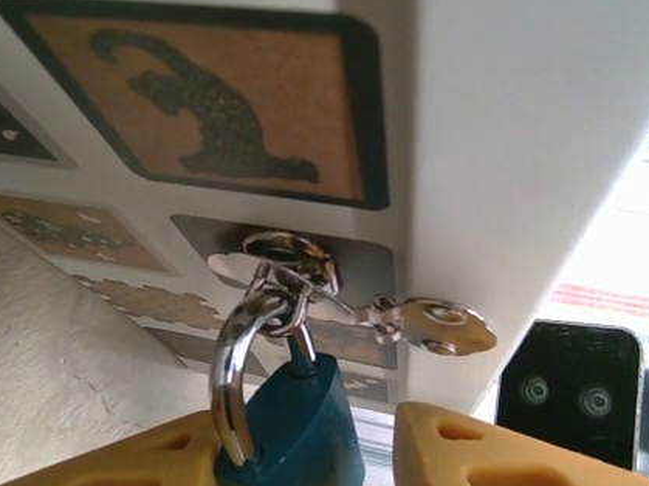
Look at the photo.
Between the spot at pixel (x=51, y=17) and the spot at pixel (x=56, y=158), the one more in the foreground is the spot at pixel (x=51, y=17).
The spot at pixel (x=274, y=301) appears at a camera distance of 7.6 centimeters.
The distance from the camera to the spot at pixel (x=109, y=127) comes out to 6.0 centimeters.
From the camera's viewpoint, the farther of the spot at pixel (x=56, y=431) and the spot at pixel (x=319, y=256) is the spot at pixel (x=56, y=431).
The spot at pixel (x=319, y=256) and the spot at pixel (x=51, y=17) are 4.0 centimeters apart.
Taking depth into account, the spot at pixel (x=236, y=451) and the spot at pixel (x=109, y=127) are 4.2 centimeters apart.
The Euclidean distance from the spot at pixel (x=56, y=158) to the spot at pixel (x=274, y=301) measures 3.1 centimeters.
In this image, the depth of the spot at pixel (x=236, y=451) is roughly 7.6 centimeters.
